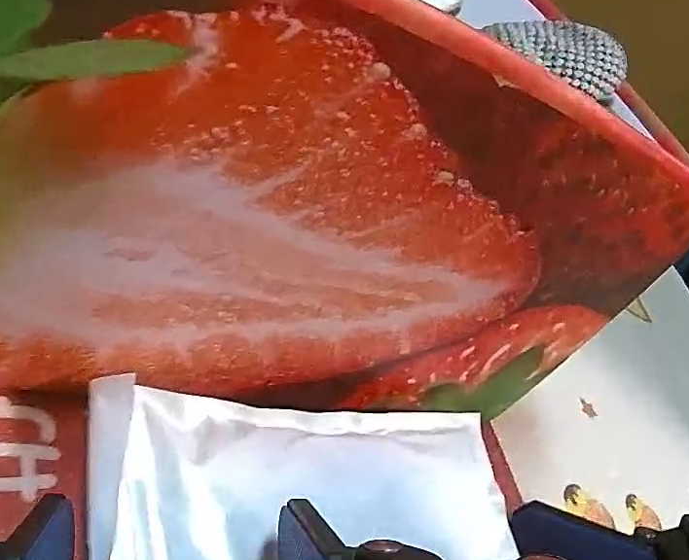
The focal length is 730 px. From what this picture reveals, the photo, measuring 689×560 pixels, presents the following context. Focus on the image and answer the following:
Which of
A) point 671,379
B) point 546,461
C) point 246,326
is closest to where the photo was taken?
point 246,326

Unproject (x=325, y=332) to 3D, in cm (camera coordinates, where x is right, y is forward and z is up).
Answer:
(-0.5, 17.9, -1.3)

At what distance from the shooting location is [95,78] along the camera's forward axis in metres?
0.104

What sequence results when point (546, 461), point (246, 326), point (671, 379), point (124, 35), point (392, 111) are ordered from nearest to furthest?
1. point (124, 35)
2. point (392, 111)
3. point (246, 326)
4. point (546, 461)
5. point (671, 379)

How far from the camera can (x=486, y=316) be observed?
19.9 cm

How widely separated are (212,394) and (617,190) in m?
0.115

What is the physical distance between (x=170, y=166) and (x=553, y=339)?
0.480 ft

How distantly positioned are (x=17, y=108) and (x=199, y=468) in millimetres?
93

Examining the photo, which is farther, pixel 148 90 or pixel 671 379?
pixel 671 379

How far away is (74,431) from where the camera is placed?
0.536 ft

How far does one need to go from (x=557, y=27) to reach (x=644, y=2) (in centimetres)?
44.7

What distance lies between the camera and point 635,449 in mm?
334

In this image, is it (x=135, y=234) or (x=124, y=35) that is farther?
(x=135, y=234)

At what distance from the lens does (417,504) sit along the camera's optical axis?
7.61 inches

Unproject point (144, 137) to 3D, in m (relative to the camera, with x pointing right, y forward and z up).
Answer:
(-0.032, 0.116, 0.024)

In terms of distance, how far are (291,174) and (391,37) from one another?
32mm

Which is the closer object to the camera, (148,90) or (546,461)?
(148,90)

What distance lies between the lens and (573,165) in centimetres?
16.1

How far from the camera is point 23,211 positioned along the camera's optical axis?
0.389 feet

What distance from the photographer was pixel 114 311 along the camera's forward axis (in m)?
0.147

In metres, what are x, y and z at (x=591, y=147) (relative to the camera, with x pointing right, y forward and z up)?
(0.057, 0.158, 0.030)

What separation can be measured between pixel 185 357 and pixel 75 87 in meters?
0.079

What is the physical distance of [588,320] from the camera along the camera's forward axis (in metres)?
0.225
